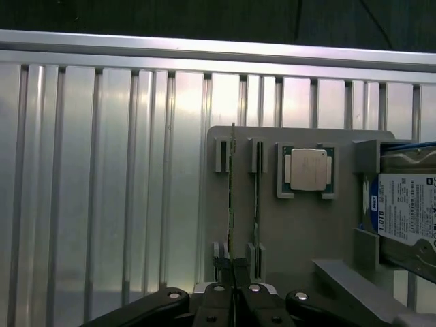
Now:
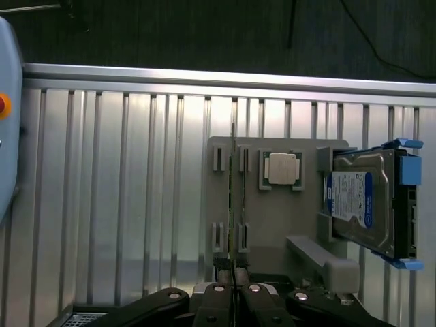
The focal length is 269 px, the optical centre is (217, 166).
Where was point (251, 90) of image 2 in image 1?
[265, 65]
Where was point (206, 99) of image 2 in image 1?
[206, 76]
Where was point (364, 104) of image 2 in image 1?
[415, 84]
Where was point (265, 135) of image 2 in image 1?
[284, 125]
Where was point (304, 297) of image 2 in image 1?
on the gripper
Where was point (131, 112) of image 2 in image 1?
[106, 94]
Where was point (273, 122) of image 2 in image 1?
[294, 108]
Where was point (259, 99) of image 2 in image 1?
[276, 76]
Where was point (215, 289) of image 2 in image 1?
on the gripper
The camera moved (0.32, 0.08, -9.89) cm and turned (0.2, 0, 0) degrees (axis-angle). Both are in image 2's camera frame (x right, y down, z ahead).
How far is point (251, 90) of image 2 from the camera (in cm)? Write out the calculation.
In image 1: (265, 65)
Lens distortion: small
With the camera's turn undone = (265, 65) rotated by (-0.2, 0, 0) degrees = (265, 66)
Shift in y = 66 - 90 = -24 px
Pixels from centre = 66 - 166 = -100 px
Depth = (focal length * move down - pixels from centre * move ahead) / shift = (269 * 0.08 - (-100) * (-9.89)) / (-24) = (21.52 - 989) / (-24) = -967.48 / (-24) = 40.3 cm
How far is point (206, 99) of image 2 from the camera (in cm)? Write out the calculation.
In image 1: (206, 76)
Lens distortion: small
With the camera's turn undone = (206, 76) rotated by (-0.2, 0, 0) degrees = (206, 77)
Shift in y = 77 - 99 = -22 px
Pixels from centre = 77 - 166 = -89 px
Depth = (focal length * move down - pixels from centre * move ahead) / shift = (269 * 0.08 - (-89) * (-9.89)) / (-22) = (21.52 - 880.21) / (-22) = -858.69 / (-22) = 39.0 cm
